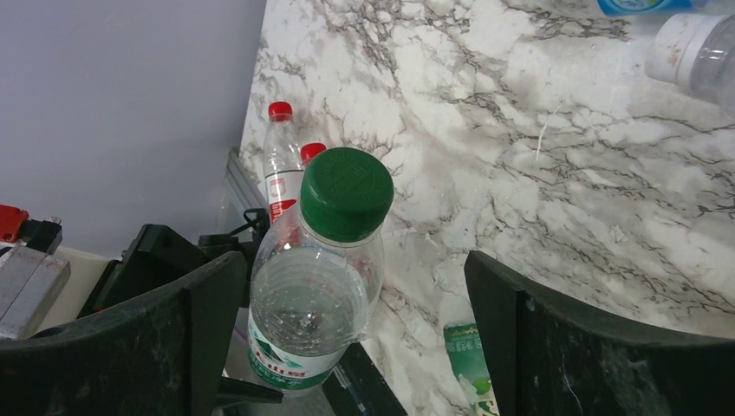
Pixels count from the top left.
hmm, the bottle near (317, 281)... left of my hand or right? Left.
